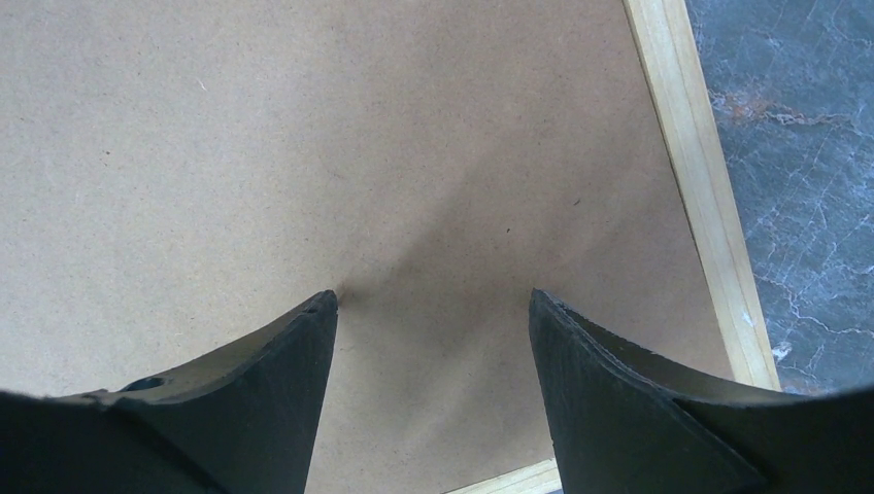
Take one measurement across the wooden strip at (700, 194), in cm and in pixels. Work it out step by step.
Actual size ≈ 1.7 cm
Edges: (683, 199), (730, 187)
Apparent size = √((730 − 683)² + (199 − 187)²) = 49 px
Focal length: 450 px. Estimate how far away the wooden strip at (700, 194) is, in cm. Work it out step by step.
Depth = focal length × actual size ÷ apparent size = 450 × 1.7 ÷ 49 = 15.6 cm
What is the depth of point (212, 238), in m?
0.156
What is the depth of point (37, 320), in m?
0.164
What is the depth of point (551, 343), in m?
0.120
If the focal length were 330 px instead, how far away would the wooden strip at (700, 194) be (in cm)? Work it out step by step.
Depth = focal length × actual size ÷ apparent size = 330 × 1.7 ÷ 49 = 11.4 cm
